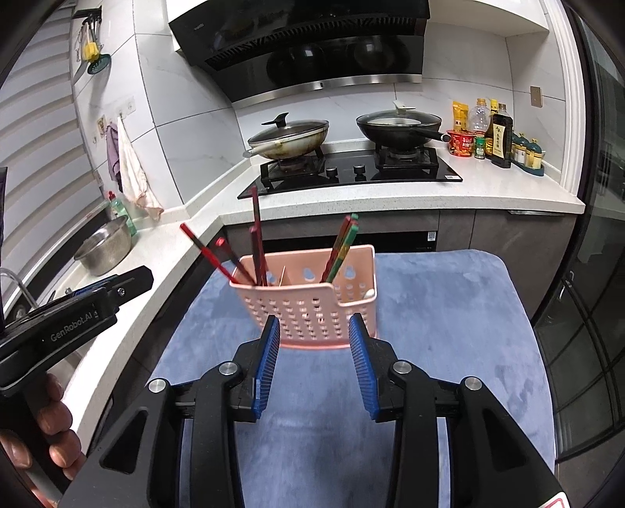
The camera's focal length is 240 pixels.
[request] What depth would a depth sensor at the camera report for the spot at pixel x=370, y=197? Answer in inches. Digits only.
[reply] 24.5
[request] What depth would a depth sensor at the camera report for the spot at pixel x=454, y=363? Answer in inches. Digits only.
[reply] 11.5
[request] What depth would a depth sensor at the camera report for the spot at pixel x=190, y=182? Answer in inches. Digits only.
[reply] 30.3
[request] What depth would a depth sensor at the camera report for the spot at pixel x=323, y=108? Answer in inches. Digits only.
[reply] 38.3
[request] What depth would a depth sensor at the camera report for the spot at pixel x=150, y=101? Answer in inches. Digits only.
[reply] 20.3
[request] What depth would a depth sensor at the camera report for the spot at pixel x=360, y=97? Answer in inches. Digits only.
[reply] 35.7
